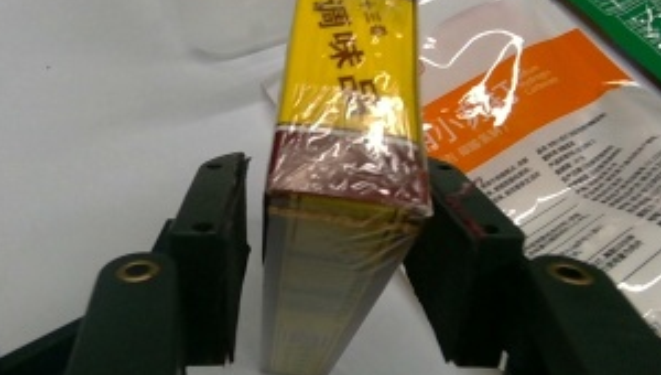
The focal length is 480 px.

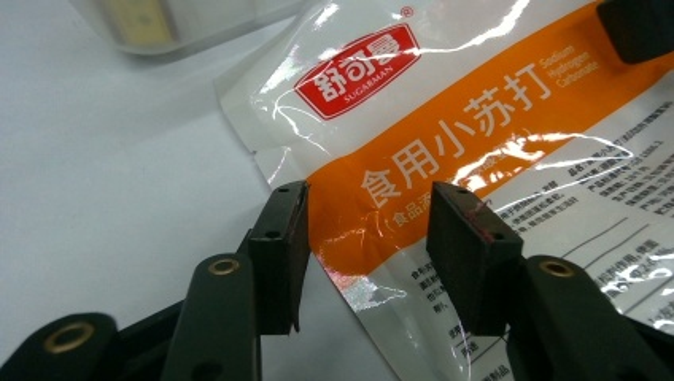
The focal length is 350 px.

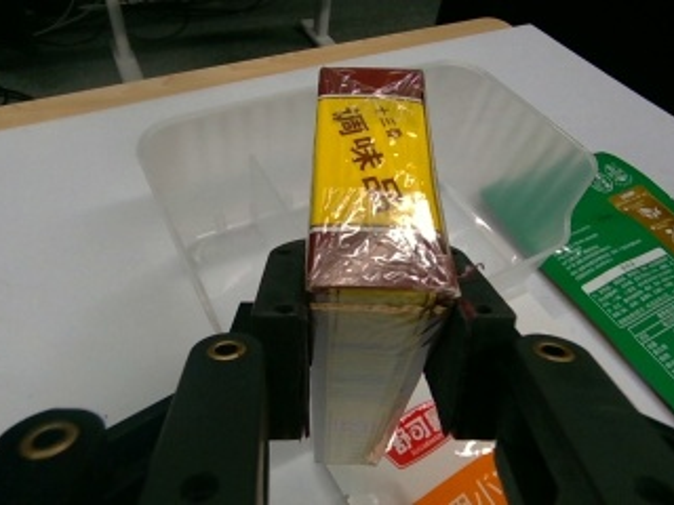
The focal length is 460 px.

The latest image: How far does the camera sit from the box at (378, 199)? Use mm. 85 mm
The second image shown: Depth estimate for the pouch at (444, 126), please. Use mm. 112 mm
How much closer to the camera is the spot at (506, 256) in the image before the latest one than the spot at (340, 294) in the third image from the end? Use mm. 25 mm
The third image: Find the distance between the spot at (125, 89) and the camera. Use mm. 432 mm
